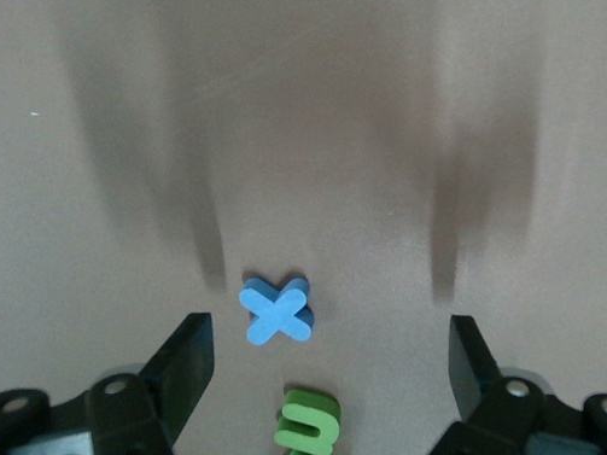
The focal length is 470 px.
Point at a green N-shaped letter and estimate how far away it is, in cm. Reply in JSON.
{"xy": [309, 425], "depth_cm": 18.8}
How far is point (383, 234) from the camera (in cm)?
16.3
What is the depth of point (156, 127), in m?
0.155
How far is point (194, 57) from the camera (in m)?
0.146
